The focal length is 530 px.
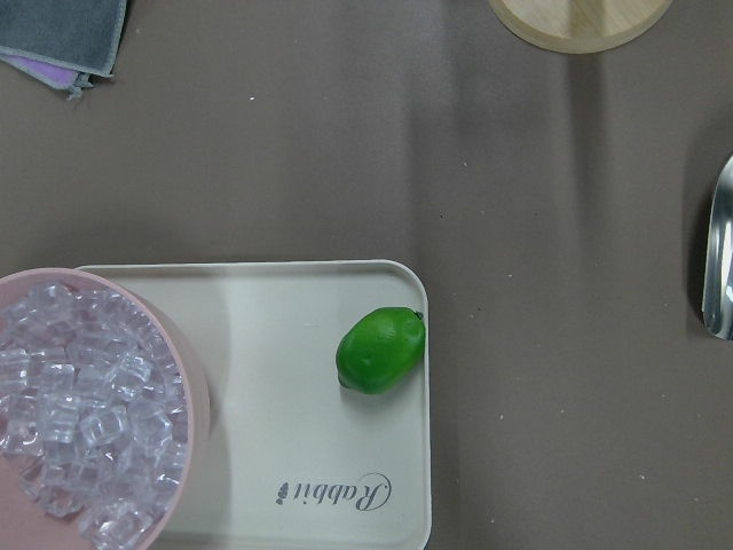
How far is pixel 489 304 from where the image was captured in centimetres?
39.3

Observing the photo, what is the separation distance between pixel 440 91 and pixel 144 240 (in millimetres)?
267

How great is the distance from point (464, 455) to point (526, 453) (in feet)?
0.14

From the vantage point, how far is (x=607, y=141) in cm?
39.0

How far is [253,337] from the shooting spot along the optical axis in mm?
416

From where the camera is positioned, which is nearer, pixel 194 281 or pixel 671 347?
pixel 671 347

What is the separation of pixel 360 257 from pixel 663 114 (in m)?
0.25

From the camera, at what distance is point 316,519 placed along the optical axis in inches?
15.65

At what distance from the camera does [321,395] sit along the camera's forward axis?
1.327ft

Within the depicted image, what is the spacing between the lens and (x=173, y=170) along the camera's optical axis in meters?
0.44

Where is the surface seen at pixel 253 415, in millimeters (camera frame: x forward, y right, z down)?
(411, -89, 110)

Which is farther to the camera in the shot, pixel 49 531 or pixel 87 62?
pixel 87 62

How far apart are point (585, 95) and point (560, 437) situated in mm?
252

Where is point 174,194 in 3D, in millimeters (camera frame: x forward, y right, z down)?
(437, -159, -65)

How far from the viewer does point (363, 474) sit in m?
0.40

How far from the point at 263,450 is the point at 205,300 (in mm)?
126

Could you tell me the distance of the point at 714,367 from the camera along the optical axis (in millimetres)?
368

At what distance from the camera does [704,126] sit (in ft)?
1.25

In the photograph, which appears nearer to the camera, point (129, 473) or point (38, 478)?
point (129, 473)

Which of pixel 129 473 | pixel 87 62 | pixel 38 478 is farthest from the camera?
pixel 87 62

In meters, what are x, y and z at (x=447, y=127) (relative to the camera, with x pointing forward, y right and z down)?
(0.408, 0.061, -0.112)

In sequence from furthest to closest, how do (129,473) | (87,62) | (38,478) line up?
(87,62) → (38,478) → (129,473)

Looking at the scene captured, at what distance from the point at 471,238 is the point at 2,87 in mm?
431
